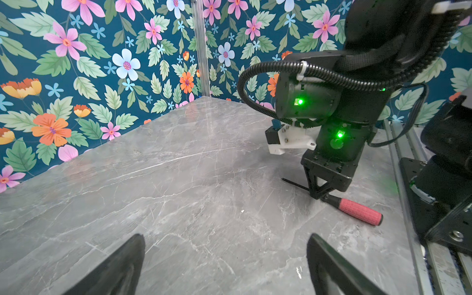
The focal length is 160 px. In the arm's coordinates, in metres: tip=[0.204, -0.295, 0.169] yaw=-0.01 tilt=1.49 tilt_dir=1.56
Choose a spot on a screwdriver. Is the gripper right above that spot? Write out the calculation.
Screwdriver: at (359, 211)
Spot straight below the gripper: below the picture
Offset right in the picture ~ 0.209 m
Offset up in the picture ~ 0.121 m
Picture right, in the arm's axes = (cos(yaw), sin(yaw)) = (cos(-0.01), sin(-0.01)) = (1.000, -0.010)
Picture up, in the arm's axes = (-sin(yaw), cos(yaw)) = (0.010, 1.000)
Move = offset right * picture right + offset up * picture up = 0.209 * (1.000, -0.010) + 0.121 * (0.010, 1.000) = (0.210, 0.119) m
Goal = tip + move = (0.204, -0.295) + (0.210, 0.119) = (0.414, -0.176) m
Distance to move = sqrt(0.210**2 + 0.119**2) = 0.241 m
Lined up (within 0.02 m)? 0.241 >= 0.02, so no
